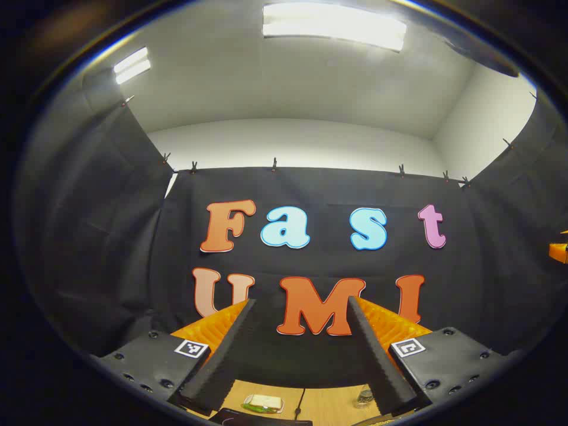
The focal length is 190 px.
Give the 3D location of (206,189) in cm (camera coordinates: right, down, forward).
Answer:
(-32.3, -11.2, 73.2)

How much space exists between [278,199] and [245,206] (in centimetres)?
12.6

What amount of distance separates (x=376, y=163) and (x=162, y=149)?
159.5 centimetres

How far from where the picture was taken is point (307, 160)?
1.09m

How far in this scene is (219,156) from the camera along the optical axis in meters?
1.15

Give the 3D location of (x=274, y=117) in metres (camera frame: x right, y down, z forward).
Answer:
(-0.089, -0.843, 1.301)

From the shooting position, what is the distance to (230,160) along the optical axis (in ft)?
3.70

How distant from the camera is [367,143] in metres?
1.14

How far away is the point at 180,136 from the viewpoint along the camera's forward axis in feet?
4.13

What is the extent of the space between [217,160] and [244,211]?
0.65 m

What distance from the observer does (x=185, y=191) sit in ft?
2.41

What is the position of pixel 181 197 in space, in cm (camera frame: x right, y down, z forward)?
(-44.1, -7.4, 72.5)

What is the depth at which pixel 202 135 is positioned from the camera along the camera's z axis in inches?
48.92

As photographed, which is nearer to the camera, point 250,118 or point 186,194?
point 186,194

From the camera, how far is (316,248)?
2.010ft

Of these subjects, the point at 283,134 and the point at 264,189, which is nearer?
the point at 264,189

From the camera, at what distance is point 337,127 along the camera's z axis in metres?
1.22

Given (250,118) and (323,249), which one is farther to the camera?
(250,118)

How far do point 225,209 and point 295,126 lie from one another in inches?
36.37

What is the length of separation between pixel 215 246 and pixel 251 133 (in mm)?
966

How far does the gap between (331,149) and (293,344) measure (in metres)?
1.17
